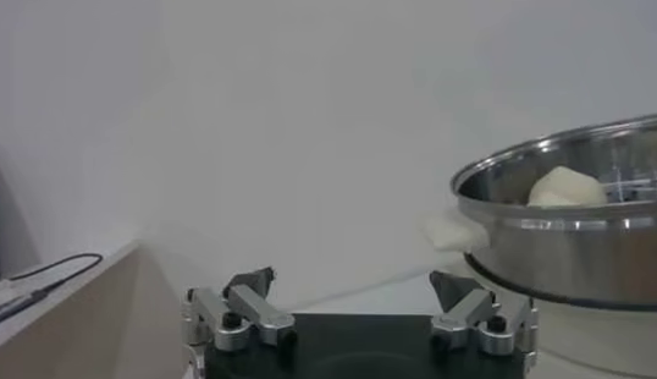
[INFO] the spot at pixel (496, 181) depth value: 18.2 inches
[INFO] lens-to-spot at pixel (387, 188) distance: 27.1 inches
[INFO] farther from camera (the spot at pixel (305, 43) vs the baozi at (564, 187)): the spot at pixel (305, 43)
